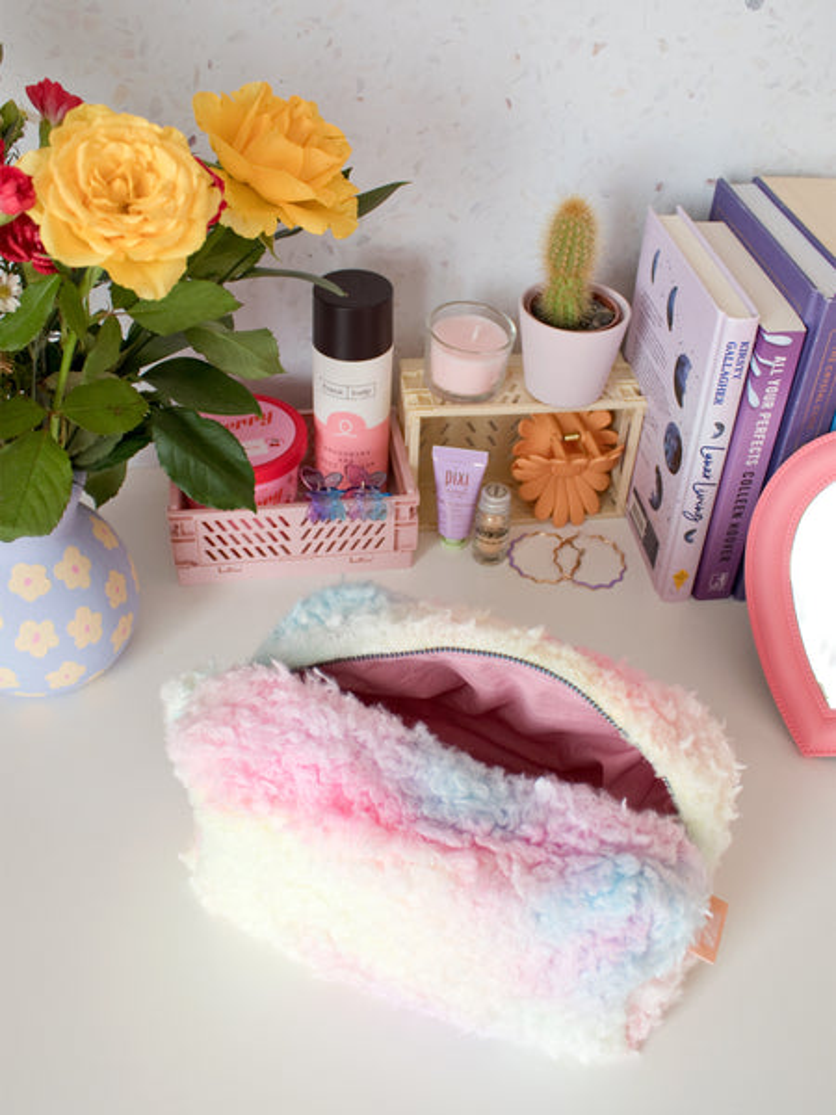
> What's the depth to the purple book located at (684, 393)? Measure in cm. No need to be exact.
78
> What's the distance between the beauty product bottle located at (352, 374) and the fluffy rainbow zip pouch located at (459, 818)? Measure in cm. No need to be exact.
25
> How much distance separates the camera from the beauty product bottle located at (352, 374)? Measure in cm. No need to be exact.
77
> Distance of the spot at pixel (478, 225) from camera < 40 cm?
nope
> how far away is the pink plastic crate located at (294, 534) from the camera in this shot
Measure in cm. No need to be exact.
80
